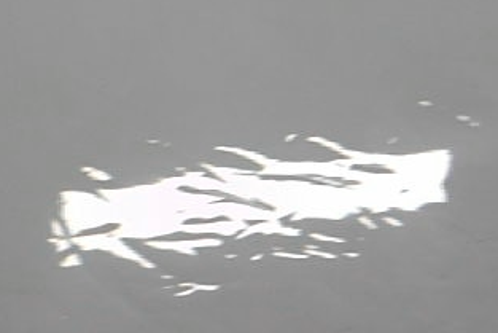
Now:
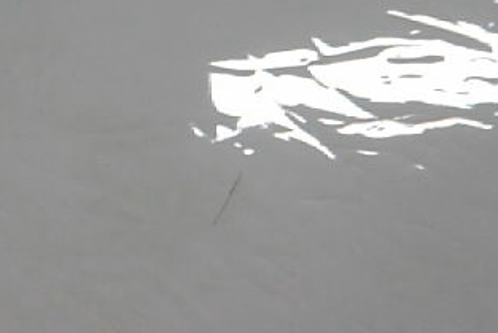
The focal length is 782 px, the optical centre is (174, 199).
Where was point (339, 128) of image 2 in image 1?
[145, 291]
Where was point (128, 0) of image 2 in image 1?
out of view
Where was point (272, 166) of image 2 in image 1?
[84, 330]
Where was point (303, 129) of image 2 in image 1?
[112, 294]
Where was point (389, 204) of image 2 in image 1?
out of view
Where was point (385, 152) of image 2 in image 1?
[186, 312]
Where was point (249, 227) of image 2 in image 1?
out of view
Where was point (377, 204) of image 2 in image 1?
out of view
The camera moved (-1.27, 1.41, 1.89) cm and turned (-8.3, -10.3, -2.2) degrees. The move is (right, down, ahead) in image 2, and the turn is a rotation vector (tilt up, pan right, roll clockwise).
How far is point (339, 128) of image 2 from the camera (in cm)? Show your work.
Same point in image 1: (145, 291)
Lens distortion: small
Corrected for the turn = (145, 291) rotated by (8.3, 10.3, 2.2) degrees = (285, 179)
Disparity in x = 285 − 339 = -54 px
Pixels from centre = 285 − 174 = 111 px
Depth = (focal length × move right − pixels from centre × move ahead) / disparity = (782 × (-1.27) − 111 × 1.89) / (-54) = (-993.14 − 209.79) / (-54) = -1202.93 / (-54) = 22.3 cm
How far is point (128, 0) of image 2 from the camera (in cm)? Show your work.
Same point in image 1: out of view, so can't triangulate
Estimated depth ≈ 24.3 cm
